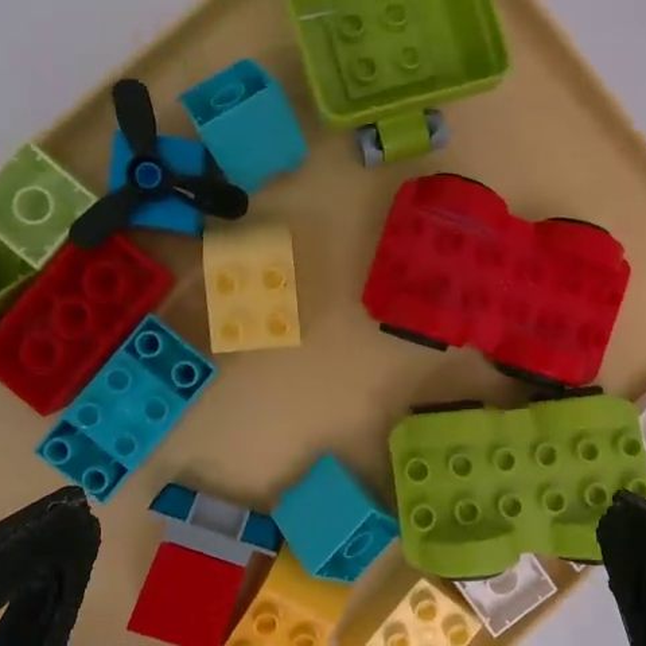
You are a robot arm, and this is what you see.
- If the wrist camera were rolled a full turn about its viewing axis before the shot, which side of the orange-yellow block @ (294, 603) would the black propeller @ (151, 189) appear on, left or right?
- Left.
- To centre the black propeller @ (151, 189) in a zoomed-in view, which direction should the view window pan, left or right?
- Left.
